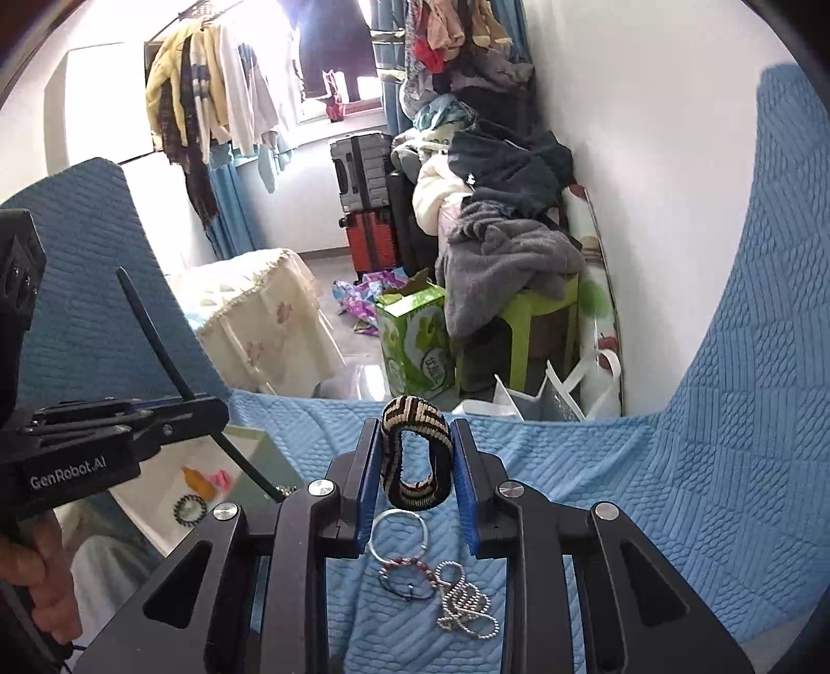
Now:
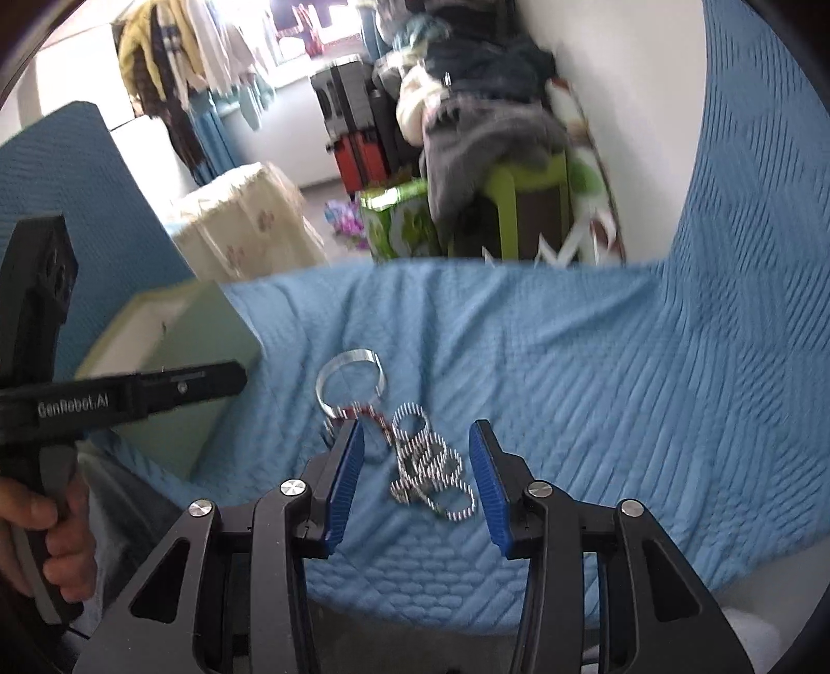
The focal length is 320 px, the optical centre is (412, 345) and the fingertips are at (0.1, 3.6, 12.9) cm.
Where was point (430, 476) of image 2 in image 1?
[467, 611]
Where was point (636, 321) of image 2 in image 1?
[631, 473]
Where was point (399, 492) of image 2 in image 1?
[444, 624]
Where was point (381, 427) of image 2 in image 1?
[427, 576]
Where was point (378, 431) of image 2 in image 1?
[424, 579]
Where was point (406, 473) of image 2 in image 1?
[449, 611]
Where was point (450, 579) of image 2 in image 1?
out of view
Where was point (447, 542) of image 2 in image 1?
[478, 653]
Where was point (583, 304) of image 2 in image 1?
[589, 463]
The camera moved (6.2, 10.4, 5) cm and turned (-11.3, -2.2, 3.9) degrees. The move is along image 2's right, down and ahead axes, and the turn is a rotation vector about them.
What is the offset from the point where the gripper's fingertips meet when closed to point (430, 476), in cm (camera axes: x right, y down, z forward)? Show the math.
In image 1: (467, 611)
Lens distortion: too large to triangulate
Depth by eye ≈ 20.4 cm
Right of the camera ≈ 1.3 cm
Down from the camera ≈ 8.9 cm
Offset = (right, down, depth) - fingertips = (1.3, 8.9, 20.4) - (0.1, 3.6, 12.9) = (1.2, 5.3, 7.5) cm
Would the fingertips close on that exact spot? no
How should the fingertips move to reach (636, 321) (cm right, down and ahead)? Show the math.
In image 1: (631, 473)
Lens distortion: too large to triangulate
Depth by eye ≈ 26.3 cm
Right of the camera ≈ 22.5 cm
Down from the camera ≈ -2.5 cm
Offset = (right, down, depth) - fingertips = (22.5, -2.5, 26.3) - (0.1, 3.6, 12.9) = (22.4, -6.1, 13.4) cm
Would the fingertips close on that exact spot? no
